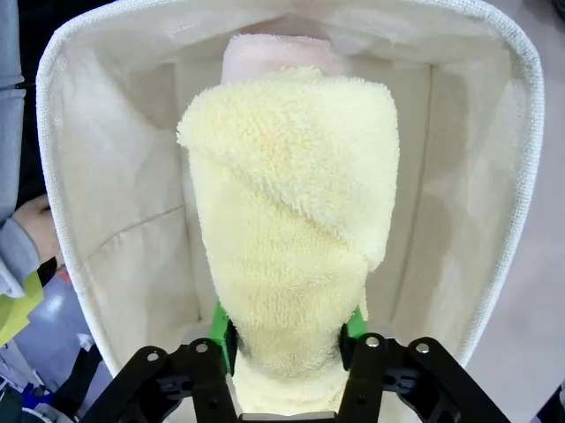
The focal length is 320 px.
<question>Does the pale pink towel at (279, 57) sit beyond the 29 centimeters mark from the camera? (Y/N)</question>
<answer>N</answer>
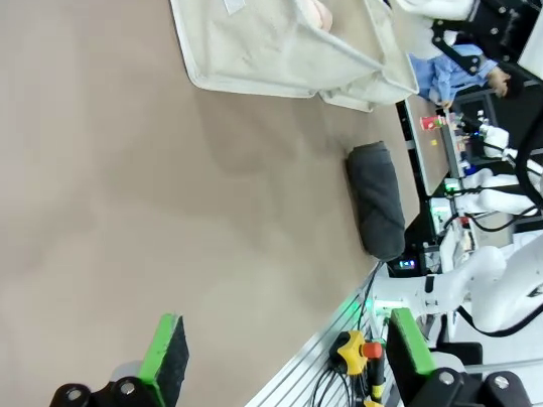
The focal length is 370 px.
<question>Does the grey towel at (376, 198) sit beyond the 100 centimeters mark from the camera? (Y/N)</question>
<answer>N</answer>
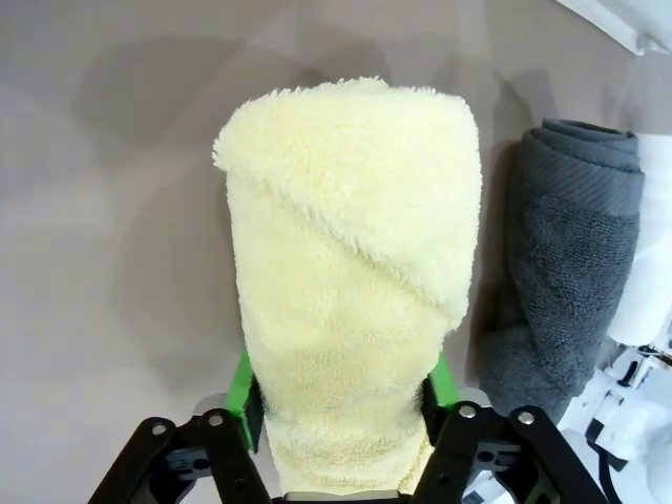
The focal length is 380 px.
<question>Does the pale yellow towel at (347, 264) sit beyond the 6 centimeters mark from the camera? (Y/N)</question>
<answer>Y</answer>
